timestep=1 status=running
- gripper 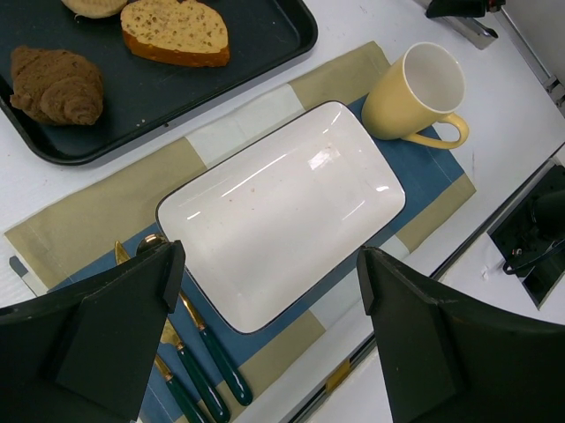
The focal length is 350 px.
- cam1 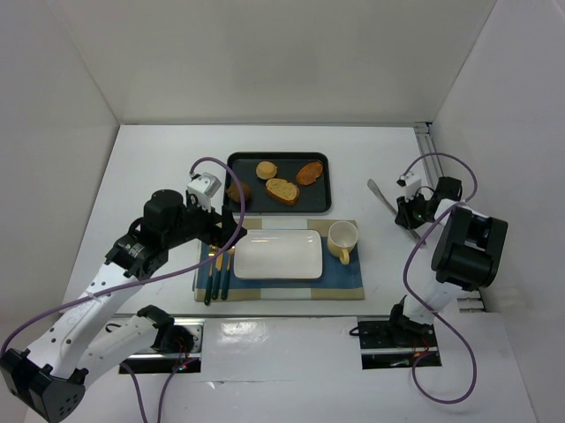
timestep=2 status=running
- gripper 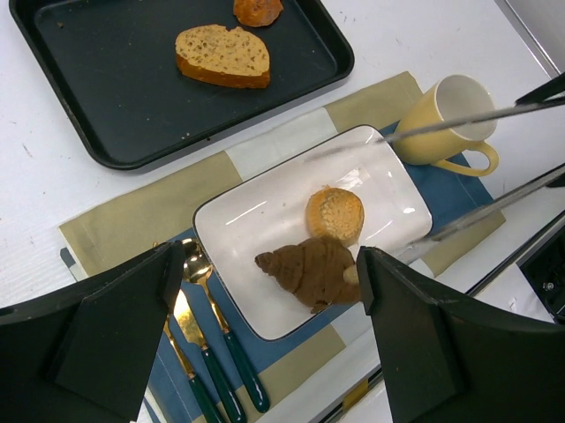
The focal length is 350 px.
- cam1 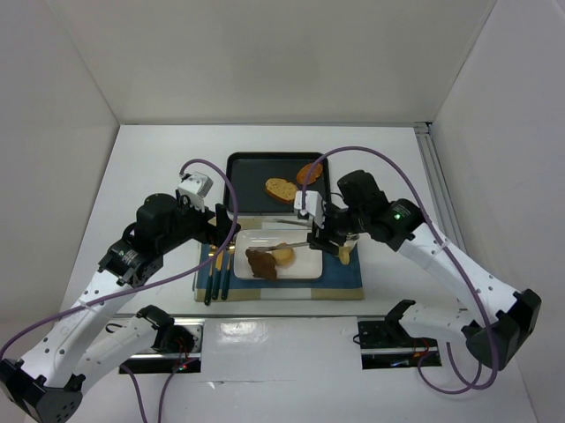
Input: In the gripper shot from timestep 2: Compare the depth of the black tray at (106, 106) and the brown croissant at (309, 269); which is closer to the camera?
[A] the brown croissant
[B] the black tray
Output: A
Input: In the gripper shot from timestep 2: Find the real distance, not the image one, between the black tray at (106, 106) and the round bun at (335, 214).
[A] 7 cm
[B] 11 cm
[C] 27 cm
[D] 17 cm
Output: C
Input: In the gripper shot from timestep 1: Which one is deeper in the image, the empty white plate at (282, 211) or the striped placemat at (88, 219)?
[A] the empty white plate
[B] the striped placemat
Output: A
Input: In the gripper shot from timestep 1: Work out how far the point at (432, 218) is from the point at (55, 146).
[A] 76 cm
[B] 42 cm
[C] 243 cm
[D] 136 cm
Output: B
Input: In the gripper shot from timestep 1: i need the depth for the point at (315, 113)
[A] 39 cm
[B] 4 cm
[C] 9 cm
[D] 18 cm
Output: A
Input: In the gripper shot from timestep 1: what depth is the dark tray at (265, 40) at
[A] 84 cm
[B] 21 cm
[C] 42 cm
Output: C
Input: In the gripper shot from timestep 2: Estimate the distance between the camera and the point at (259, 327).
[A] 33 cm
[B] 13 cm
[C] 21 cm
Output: A
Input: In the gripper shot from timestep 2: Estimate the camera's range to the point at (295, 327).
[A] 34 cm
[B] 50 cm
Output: A
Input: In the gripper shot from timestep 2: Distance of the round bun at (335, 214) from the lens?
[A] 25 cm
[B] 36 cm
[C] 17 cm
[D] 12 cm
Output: B
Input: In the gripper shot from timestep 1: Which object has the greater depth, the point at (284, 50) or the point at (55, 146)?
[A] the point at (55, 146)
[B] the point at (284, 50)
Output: B
